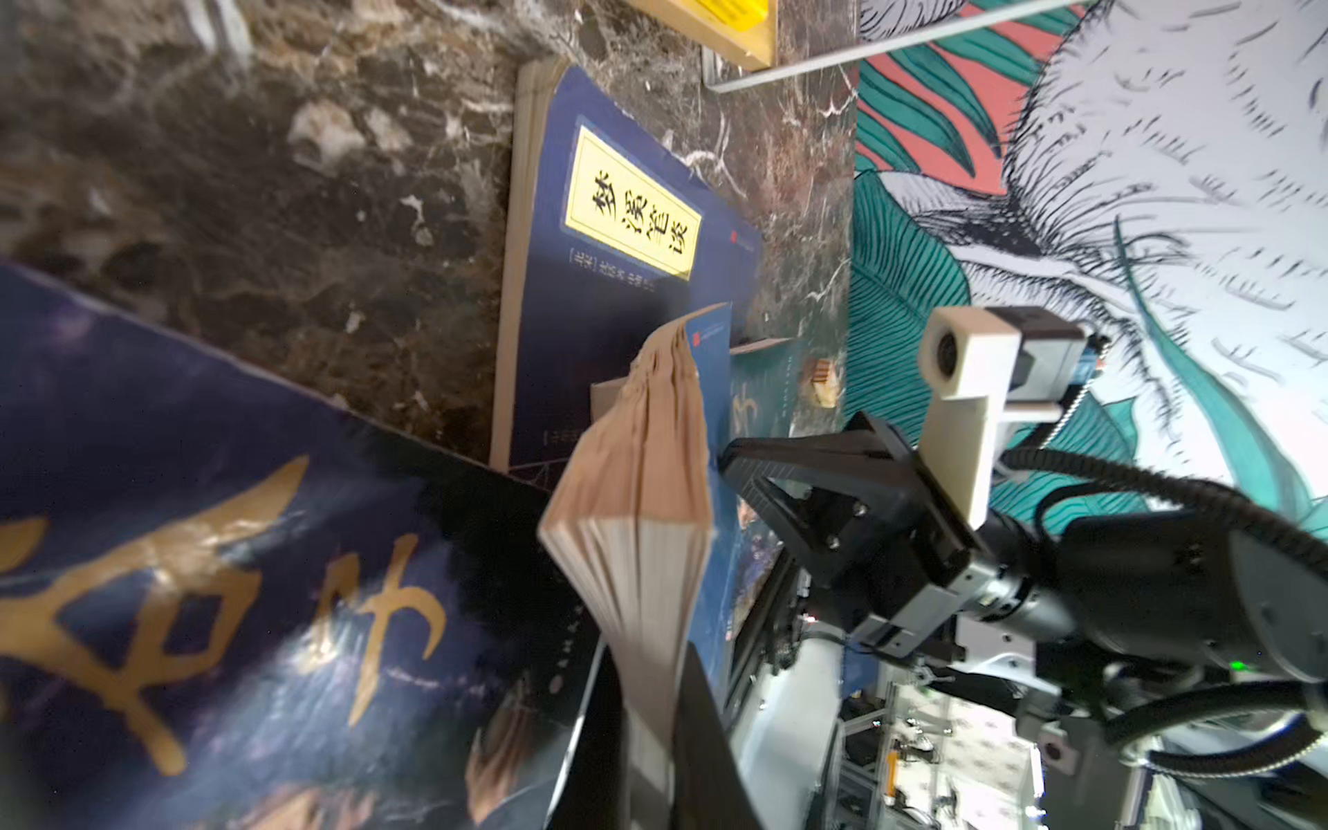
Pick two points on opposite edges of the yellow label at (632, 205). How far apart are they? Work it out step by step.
Actual size ~ 3.2 cm
Opposite edges: (612, 247), (647, 176)
Size in pixels = sqrt((647 - 612)**2 + (247 - 176)**2) = 79 px
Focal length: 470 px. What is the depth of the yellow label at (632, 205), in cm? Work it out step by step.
Depth = focal length * actual size / size in pixels = 470 * 3.2 / 79 = 19.0 cm
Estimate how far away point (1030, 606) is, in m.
0.228
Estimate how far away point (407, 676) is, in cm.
10.7
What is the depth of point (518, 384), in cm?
15.2
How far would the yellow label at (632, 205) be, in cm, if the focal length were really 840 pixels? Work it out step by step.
Depth = focal length * actual size / size in pixels = 840 * 3.2 / 79 = 34.0 cm
